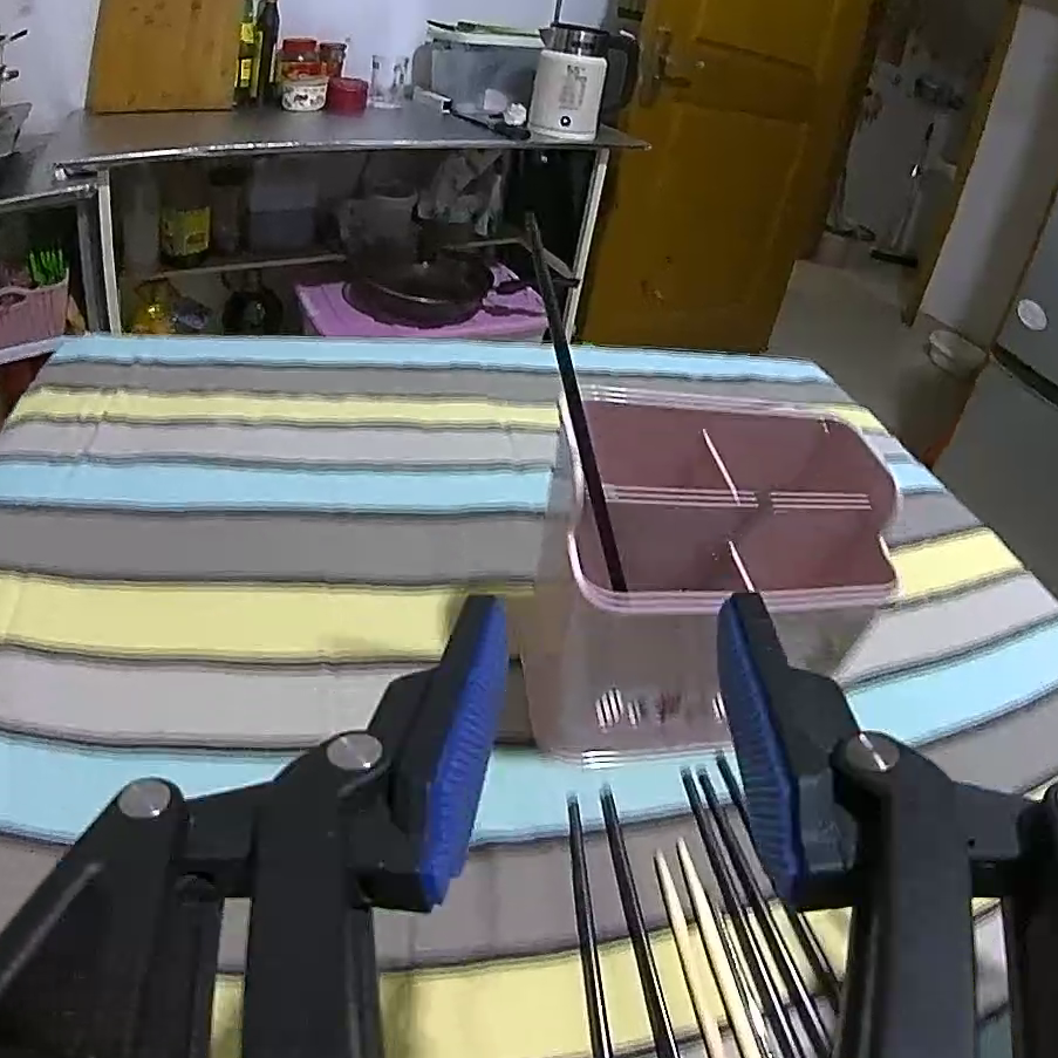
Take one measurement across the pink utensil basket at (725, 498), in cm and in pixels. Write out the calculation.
Physical size ~ 16.5 cm
Opposite edges: (690, 748), (718, 401)
Apparent size = sqrt((718 - 690)**2 + (748 - 401)**2) = 348 px
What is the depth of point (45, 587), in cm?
29.3
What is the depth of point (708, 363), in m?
0.701
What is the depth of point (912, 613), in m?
0.431
